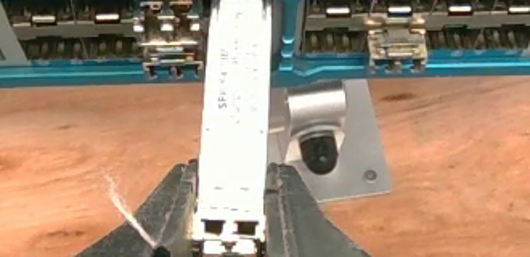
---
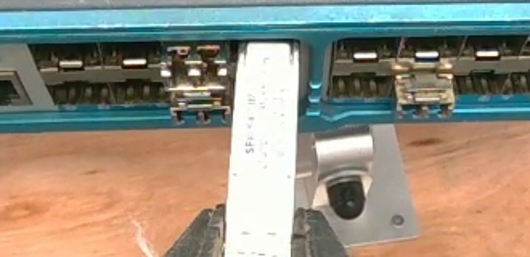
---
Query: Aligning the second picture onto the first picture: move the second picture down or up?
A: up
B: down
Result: A
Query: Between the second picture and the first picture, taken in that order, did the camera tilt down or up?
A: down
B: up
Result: A
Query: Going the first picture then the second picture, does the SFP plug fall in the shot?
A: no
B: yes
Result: B
